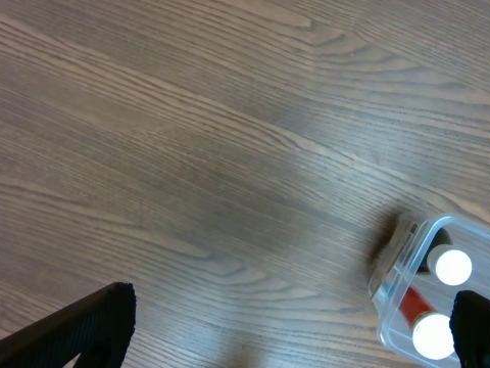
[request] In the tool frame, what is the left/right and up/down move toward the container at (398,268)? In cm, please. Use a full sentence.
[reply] Aligning the claw with the container at (398,268) in the gripper's own frame takes 9.7 cm right and 12.9 cm down.
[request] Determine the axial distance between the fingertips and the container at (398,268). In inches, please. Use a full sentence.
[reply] Only counting the approach direction, the container at (398,268) is forward of the fingertip plane by 6.6 in.
